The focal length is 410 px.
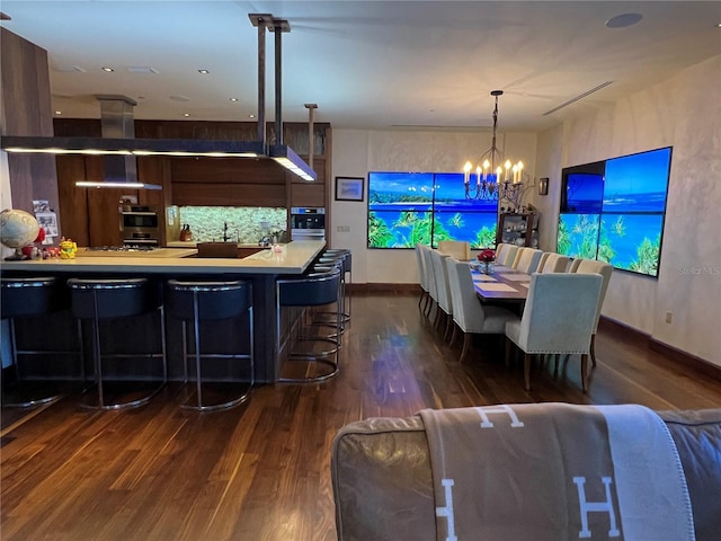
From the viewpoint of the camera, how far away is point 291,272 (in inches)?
121

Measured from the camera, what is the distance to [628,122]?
187 inches

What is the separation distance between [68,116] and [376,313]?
5421 mm

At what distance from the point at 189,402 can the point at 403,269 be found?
4901 mm

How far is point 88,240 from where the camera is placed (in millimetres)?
6461

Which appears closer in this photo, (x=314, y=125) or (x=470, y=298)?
(x=470, y=298)

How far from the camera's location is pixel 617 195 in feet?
16.0

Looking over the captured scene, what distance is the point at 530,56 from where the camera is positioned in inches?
138

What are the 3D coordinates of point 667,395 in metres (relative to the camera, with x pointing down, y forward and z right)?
(0.95, 3.17, 2.35)

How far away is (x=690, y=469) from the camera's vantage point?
87cm

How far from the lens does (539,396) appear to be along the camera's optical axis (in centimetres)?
310

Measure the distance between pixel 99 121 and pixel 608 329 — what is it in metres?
7.69

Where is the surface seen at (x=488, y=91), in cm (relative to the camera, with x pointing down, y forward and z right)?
(-196, 453, 140)

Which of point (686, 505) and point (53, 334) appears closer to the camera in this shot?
point (686, 505)

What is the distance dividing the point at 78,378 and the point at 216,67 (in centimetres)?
300

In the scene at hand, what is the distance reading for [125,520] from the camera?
1.81 meters

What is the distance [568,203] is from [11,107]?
6.36 m

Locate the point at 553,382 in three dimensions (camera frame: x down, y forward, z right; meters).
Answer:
(0.91, 3.37, 1.57)

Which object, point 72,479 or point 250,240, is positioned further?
point 250,240

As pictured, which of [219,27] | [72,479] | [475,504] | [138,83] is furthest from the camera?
[138,83]

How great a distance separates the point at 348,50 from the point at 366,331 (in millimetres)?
2852

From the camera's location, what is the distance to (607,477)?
849mm

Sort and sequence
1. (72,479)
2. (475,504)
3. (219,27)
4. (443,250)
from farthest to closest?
(443,250)
(219,27)
(72,479)
(475,504)
